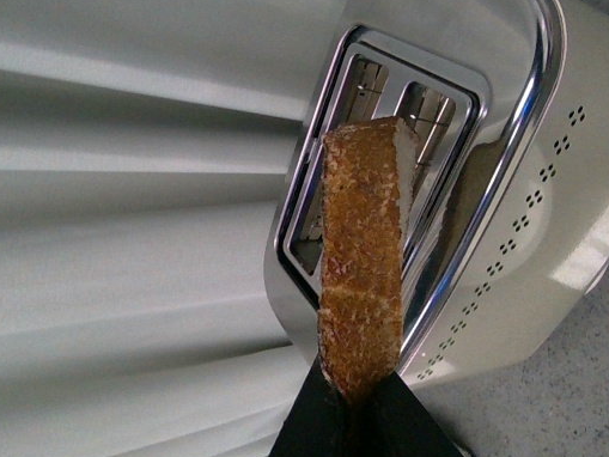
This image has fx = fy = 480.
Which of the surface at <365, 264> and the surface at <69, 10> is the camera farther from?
the surface at <69, 10>
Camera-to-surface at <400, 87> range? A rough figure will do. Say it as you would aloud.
ten inches
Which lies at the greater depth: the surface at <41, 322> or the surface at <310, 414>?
the surface at <41, 322>
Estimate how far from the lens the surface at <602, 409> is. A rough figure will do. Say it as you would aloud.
thirteen inches
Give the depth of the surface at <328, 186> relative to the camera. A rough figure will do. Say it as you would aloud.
three inches
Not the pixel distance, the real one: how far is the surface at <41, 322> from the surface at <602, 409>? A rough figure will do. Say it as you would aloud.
sixteen inches
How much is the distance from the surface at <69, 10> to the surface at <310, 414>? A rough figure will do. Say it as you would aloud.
twelve inches
